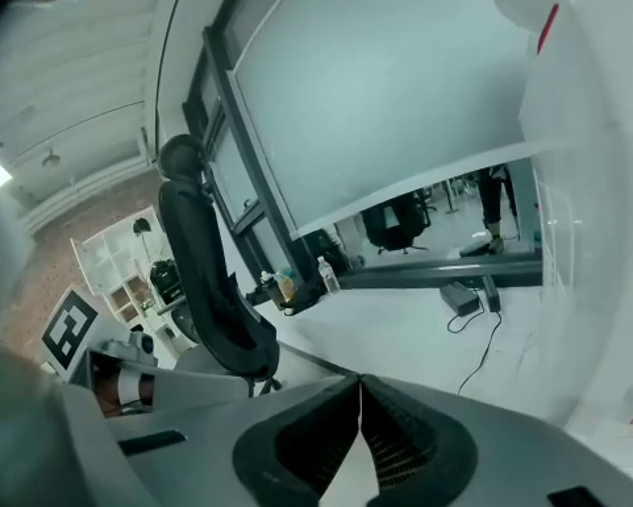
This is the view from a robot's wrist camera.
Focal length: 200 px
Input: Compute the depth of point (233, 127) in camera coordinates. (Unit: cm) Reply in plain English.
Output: Relative to the camera, point (233, 127) sits at a depth of 121.7cm.
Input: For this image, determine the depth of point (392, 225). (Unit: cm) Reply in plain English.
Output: Point (392, 225) is at a depth of 145.9cm.
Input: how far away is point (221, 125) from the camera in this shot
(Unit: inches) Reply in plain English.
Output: The range from the camera to point (221, 125) is 58.1in.
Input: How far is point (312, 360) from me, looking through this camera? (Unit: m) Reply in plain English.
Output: The camera sees point (312, 360) at a depth of 1.205m.
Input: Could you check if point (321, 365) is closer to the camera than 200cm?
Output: yes
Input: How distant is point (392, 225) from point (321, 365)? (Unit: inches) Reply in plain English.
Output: Measured in 3D, the distance from point (321, 365) to point (392, 225) is 44.5in.
